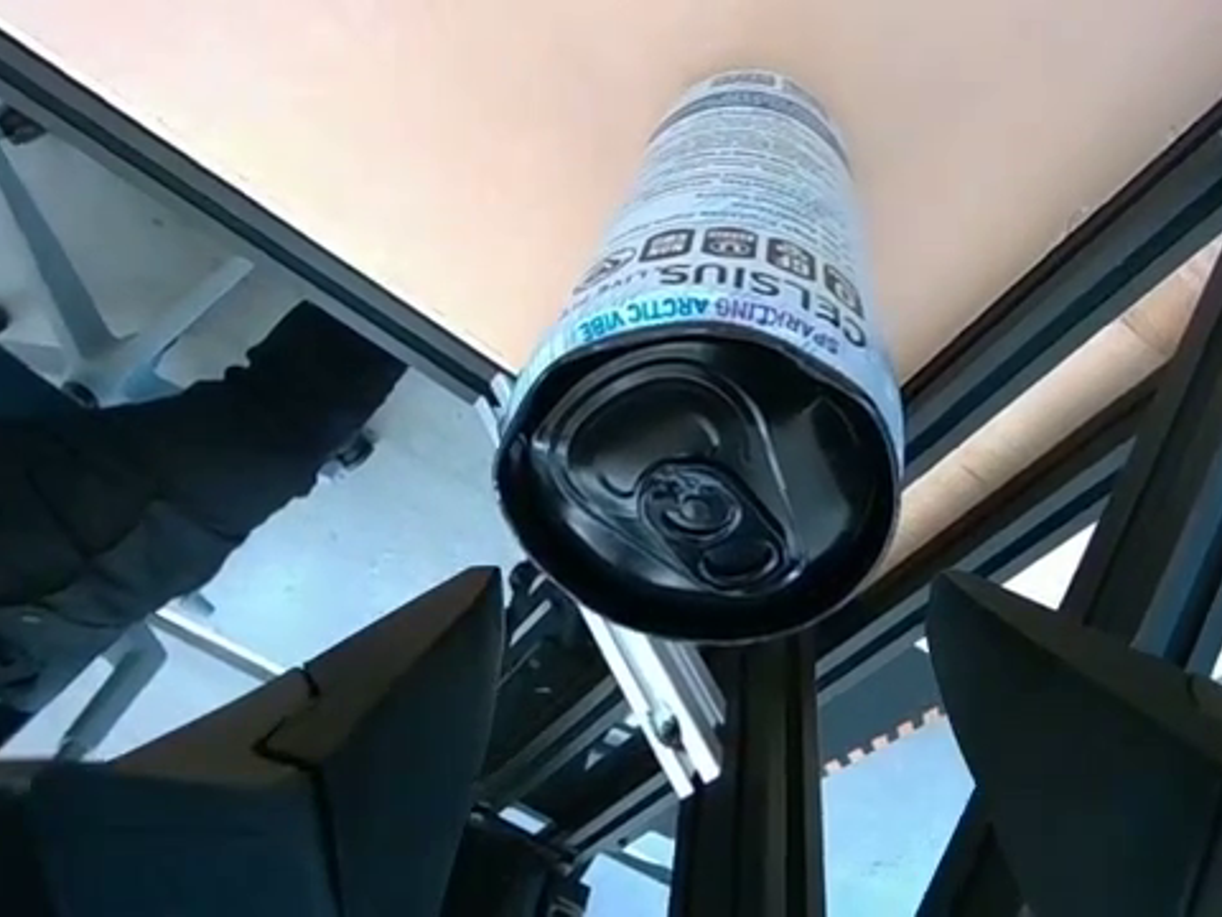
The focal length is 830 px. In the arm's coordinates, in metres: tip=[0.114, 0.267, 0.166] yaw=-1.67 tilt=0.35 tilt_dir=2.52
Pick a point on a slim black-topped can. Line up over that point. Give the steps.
Slim black-topped can: at (703, 424)
Going straight down, the gripper lands at: (719, 595)
Gap right in the image ~ -0.004 m
Gap up in the image ~ 0.026 m
Image right, in the arm's axes = (cos(yaw), sin(yaw)) = (cos(-1.67), sin(-1.67)) = (-0.099, -0.995)
Image up, in the arm's axes = (-sin(yaw), cos(yaw)) = (0.995, -0.099)
Move = gap right * image right + gap up * image up = -0.004 * (-0.099, -0.995) + 0.026 * (0.995, -0.099) = (0.026, 0.001) m
New position = tip + move = (0.114, 0.267) + (0.026, 0.001) = (0.140, 0.268) m
Distance to move = sqrt(0.026**2 + 0.001**2) = 0.026 m
Lined up before moving (within 0.02 m)? 0.026 >= 0.02, so no
